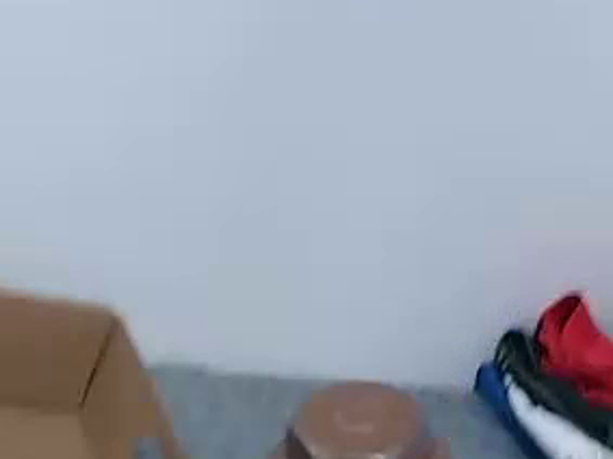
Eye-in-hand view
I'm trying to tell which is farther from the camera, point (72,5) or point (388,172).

Point (388,172), by depth.

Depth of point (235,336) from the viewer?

Depth: 639 millimetres.

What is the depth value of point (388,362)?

Somewhere near 718 millimetres.

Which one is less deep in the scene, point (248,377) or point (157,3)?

The nearer one is point (157,3).

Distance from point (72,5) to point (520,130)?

Close to 307 millimetres.

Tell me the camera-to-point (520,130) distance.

I'd say 661 millimetres.

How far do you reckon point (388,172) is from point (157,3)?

The distance is about 187 millimetres.

